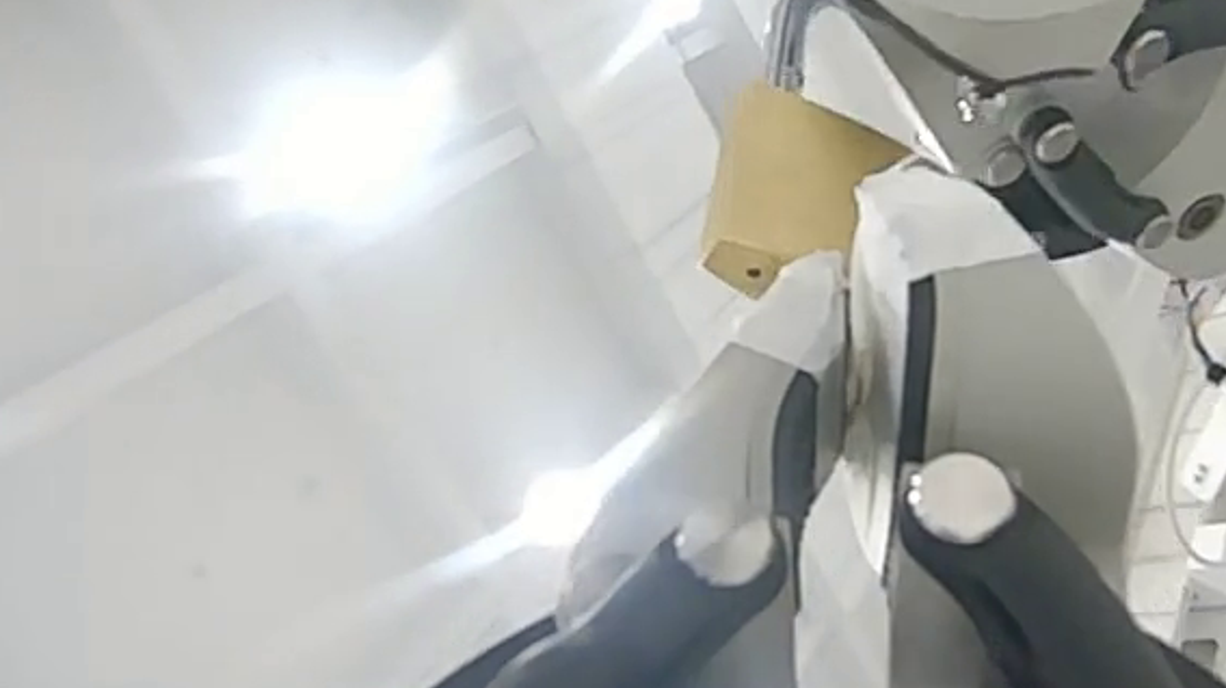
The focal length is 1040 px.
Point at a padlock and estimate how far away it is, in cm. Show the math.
Location: (796, 191)
Edges: (739, 293), (830, 111)
Span in the image = √((830 − 739)² + (293 − 111)²) = 203 px
True span ≈ 3.4 cm
Depth = focal length × true span ÷ span in the image = 1040 × 3.4 ÷ 203 = 17.4 cm
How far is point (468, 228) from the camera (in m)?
3.682
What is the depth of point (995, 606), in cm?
8.4
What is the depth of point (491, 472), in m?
3.592
